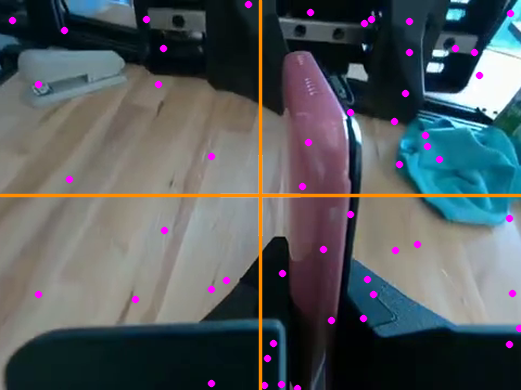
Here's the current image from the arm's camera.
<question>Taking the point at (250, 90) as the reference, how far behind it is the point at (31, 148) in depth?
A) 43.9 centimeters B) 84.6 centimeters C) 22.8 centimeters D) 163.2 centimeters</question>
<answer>C</answer>
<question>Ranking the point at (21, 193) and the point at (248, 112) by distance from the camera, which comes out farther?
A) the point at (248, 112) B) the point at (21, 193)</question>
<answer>A</answer>
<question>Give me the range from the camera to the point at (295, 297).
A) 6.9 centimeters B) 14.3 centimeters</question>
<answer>A</answer>
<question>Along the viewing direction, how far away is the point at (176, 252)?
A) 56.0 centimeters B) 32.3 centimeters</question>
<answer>B</answer>
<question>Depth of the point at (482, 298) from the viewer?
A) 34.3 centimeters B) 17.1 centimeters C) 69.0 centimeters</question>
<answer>A</answer>
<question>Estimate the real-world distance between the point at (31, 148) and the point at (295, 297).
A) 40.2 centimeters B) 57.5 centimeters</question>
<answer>A</answer>
